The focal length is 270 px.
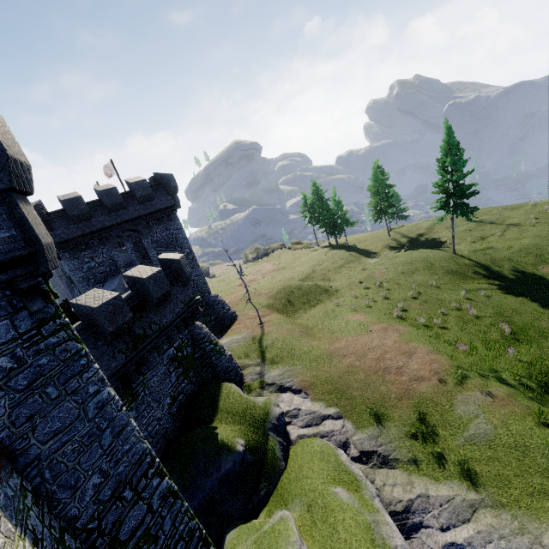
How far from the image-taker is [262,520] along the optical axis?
11984 millimetres

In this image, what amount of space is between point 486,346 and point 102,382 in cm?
2202

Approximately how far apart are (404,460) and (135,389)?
13417 mm

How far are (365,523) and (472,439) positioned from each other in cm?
644

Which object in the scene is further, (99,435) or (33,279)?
(99,435)

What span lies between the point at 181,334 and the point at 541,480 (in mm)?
17674

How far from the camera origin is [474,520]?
9992mm

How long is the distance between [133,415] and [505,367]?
20.4 meters

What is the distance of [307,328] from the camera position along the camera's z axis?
2522cm

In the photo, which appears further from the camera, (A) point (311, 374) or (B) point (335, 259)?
(B) point (335, 259)

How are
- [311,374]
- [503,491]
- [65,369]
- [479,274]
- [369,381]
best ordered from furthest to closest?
[479,274], [311,374], [369,381], [503,491], [65,369]

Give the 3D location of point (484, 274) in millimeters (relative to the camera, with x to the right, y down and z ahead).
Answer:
(22588, -46, 29562)

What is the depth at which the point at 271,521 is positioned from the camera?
11.0 meters

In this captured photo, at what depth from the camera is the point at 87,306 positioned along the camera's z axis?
11750 mm

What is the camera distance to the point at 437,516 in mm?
10648

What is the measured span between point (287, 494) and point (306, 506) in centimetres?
156

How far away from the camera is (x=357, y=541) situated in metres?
8.52

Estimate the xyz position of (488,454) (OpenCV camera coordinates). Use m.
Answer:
(8.81, 7.40, 11.30)

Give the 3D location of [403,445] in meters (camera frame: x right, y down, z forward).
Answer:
(6.24, 8.27, 13.26)

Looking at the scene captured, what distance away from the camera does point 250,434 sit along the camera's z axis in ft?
47.8

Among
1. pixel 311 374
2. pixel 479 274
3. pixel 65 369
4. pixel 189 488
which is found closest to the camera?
pixel 65 369

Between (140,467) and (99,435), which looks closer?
(99,435)

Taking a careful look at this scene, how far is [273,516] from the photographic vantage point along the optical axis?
11.5 meters
